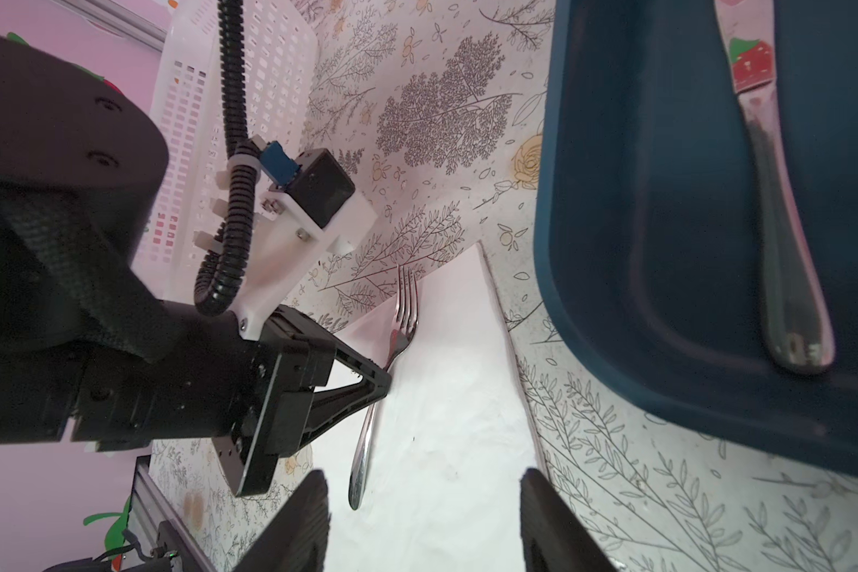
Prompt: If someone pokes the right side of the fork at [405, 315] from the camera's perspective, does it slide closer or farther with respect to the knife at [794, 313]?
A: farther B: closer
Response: A: farther

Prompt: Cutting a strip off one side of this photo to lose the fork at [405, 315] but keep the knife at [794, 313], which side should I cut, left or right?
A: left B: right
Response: A: left

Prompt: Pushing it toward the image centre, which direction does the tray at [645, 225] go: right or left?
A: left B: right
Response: A: left

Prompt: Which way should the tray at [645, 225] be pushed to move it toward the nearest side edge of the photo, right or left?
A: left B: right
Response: B: right

